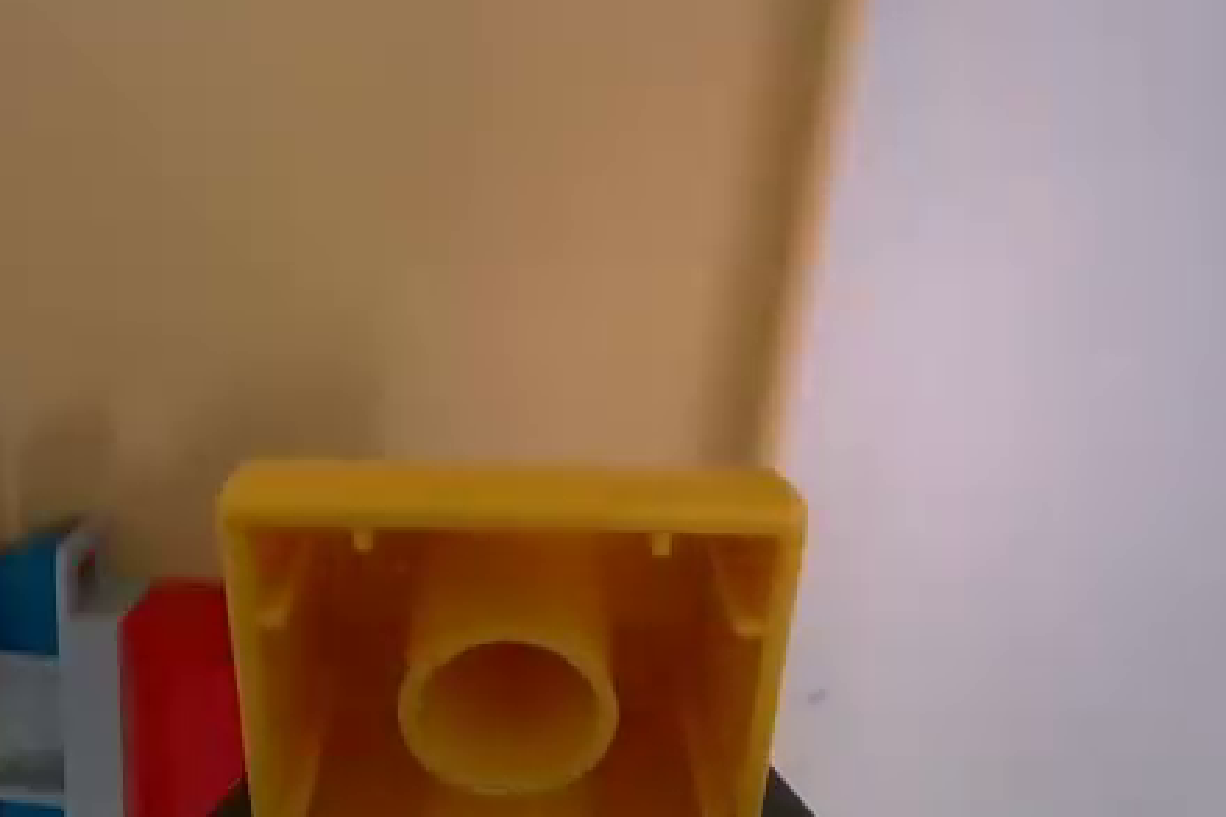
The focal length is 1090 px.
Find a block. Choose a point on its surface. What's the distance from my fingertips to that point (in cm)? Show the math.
Where the fingertips would meet: at (503, 804), depth: about 9.5 cm
Block: at (508, 670), depth: about 7.8 cm
Forward = object depth - fingertip depth = 7.8 - 9.5 = -1.7 cm
Right of the fingertips: about 0.0 cm
Down from the fingertips: about -1.6 cm
Straight-line distance = sqrt(forward^2 + right^2 + down^2) = sqrt((-1.7)^2 + 0.0^2 + (-1.6)^2) = 2.3 cm
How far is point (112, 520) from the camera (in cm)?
15.7
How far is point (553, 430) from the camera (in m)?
0.156
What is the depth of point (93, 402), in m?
0.154
